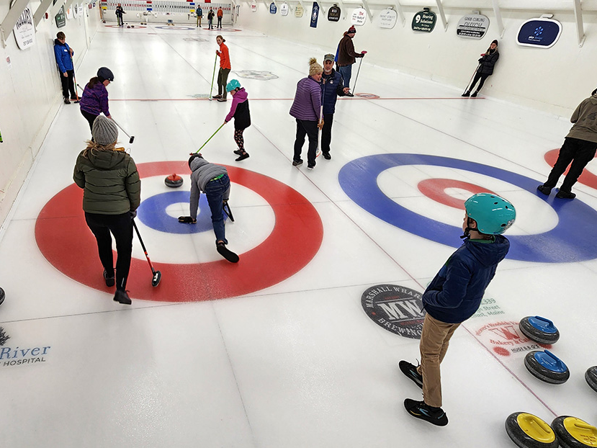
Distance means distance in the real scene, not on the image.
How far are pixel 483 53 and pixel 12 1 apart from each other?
14.6 m

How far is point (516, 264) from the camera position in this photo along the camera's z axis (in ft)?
16.4

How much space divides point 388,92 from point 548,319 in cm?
1142

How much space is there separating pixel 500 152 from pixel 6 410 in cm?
950

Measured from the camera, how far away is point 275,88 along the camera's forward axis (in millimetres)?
12961

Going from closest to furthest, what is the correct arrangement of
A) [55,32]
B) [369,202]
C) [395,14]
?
[369,202] < [55,32] < [395,14]

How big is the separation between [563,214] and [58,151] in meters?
8.28

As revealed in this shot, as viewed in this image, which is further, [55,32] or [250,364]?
[55,32]

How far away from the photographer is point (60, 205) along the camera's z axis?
4.88 meters

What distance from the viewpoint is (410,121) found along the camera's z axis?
10765mm

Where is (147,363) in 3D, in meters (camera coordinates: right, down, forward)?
(-1.17, 1.08, 2.97)

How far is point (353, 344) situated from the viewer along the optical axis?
11.3ft

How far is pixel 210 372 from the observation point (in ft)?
9.81

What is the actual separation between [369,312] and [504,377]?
1.15 m

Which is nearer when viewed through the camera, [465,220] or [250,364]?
[465,220]

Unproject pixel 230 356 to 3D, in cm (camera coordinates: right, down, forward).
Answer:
(-56, 106, 315)

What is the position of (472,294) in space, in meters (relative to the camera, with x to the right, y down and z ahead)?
(1.03, 0.42, 2.49)

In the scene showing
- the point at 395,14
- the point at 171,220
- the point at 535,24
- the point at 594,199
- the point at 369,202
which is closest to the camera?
the point at 171,220

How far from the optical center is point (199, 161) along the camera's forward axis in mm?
4212

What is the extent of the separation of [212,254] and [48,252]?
5.70 feet

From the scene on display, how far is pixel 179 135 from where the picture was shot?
782cm

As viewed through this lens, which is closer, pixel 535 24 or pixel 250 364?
pixel 250 364

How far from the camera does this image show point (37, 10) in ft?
22.5
